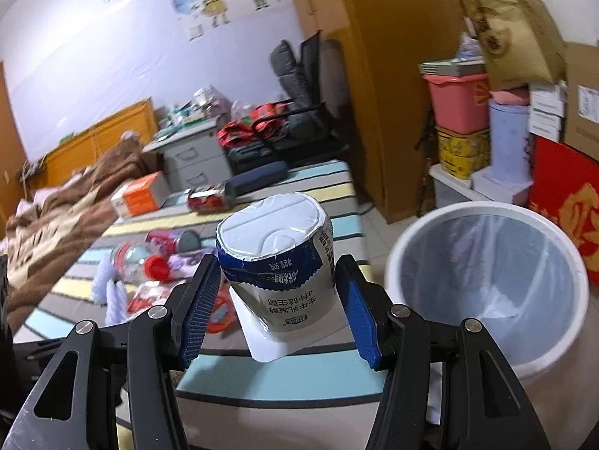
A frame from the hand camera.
Question: To centre the white bin near x=492, y=262 in the photo, should the camera be panned right or left?
Answer: right

Question: Would cropping away the left half of the photo leave the part of the white bin near x=492, y=262 in it?
Answer: yes

